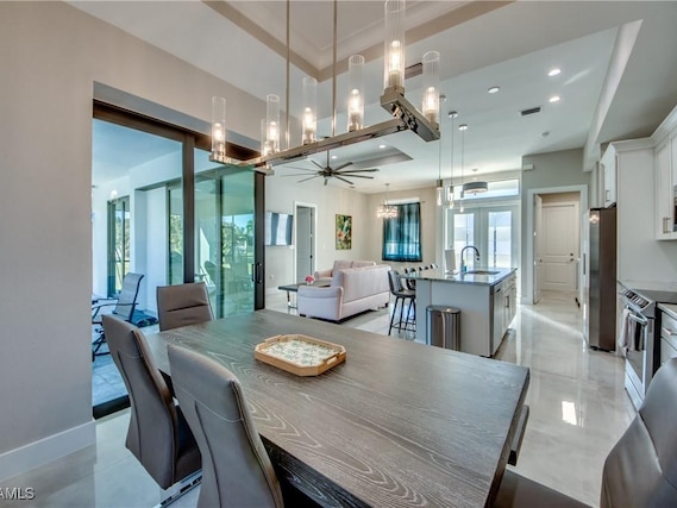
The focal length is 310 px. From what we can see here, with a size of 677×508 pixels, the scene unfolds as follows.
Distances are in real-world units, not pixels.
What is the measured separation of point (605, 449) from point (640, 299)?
119 cm

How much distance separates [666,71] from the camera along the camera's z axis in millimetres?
2481

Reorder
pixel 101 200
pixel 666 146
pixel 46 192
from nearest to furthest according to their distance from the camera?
1. pixel 46 192
2. pixel 666 146
3. pixel 101 200

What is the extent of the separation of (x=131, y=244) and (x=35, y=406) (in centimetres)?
326

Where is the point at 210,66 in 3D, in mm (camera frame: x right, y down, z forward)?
(-1087, -1586, 2560)

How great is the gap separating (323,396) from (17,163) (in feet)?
7.06

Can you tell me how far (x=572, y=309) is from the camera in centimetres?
604

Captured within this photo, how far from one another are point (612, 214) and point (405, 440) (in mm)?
4275

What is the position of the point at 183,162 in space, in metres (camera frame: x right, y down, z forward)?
(-1.47, -0.87, 2.88)

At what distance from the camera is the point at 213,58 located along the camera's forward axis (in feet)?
8.08

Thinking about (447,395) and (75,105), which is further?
(75,105)

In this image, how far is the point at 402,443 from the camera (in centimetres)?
88

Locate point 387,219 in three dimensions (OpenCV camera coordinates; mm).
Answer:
(1561, -1112, 9882)

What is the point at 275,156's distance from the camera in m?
1.97

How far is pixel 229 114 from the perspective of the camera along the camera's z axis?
284 cm

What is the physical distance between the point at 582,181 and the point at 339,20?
19.0ft

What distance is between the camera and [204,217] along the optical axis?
3232mm

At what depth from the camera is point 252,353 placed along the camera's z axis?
157cm

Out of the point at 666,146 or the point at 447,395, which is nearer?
the point at 447,395

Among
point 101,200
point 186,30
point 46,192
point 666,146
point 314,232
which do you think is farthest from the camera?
point 314,232

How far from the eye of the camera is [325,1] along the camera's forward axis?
2.18m

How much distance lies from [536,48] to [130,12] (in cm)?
283
